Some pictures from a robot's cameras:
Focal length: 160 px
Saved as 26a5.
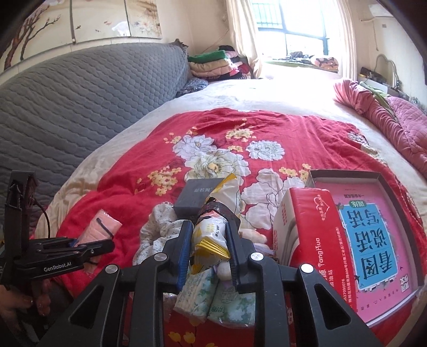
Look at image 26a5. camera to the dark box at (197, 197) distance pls About 24.1 centimeters
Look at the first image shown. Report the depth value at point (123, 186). About 39.1 centimeters
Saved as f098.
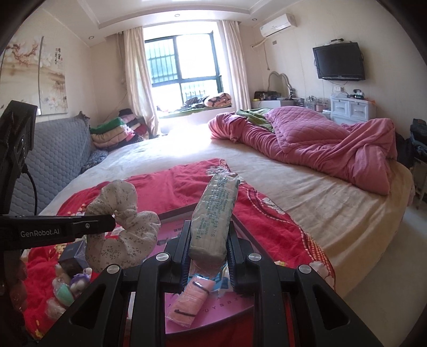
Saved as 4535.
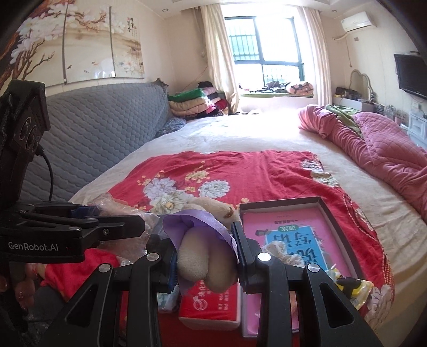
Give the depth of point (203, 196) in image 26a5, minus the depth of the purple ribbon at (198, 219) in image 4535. 14.3 centimeters
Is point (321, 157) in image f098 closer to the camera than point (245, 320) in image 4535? No
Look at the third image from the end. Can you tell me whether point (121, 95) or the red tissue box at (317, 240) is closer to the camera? The red tissue box at (317, 240)
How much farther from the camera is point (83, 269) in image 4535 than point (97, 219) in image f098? 15.1 centimeters
